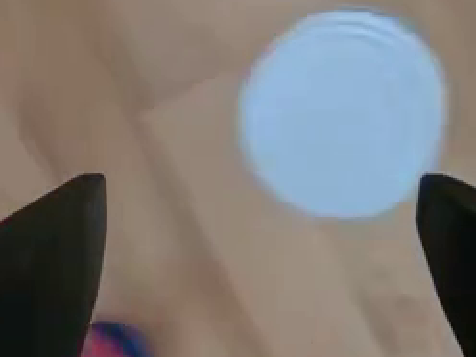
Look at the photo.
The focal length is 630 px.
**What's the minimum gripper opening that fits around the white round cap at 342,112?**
44 mm

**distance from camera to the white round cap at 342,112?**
133 mm

